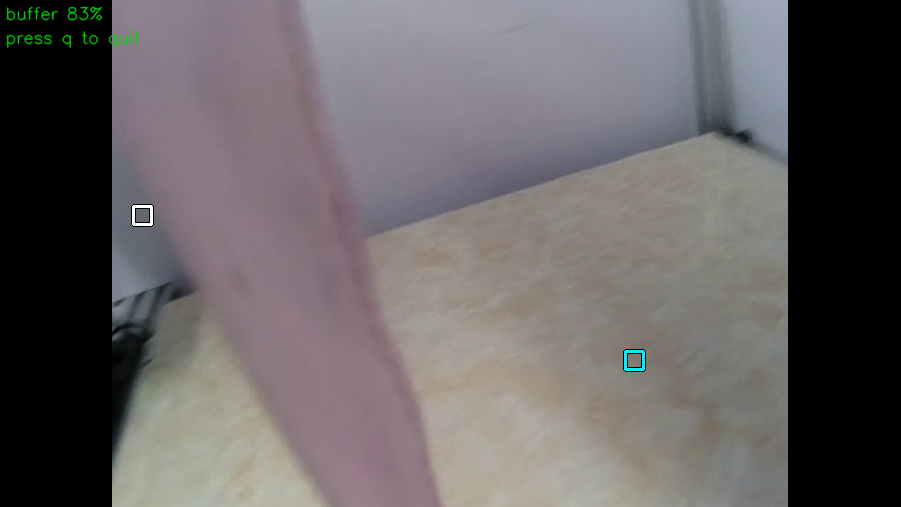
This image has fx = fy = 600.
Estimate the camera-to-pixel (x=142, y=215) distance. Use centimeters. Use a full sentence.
The range from the camera to pixel (x=142, y=215) is 65.3 cm.
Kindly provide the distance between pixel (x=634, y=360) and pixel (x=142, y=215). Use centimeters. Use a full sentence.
Pixel (x=634, y=360) and pixel (x=142, y=215) sit about 56.3 cm from each other.
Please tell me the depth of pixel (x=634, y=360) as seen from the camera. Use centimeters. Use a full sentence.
The distance from the camera to pixel (x=634, y=360) is 40.3 cm.
